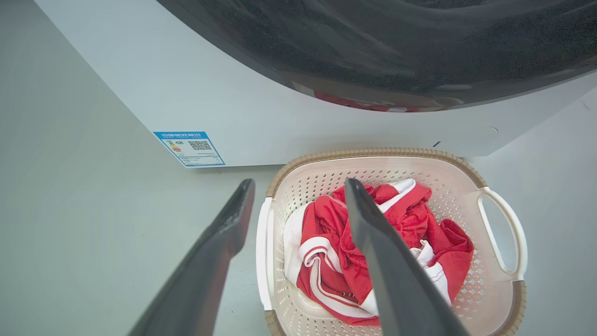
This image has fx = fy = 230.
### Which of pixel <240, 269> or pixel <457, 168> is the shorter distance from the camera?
pixel <457, 168>

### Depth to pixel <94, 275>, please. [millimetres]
356

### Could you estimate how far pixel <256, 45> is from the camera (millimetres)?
180

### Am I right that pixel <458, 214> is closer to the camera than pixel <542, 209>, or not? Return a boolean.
True

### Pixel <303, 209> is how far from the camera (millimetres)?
362

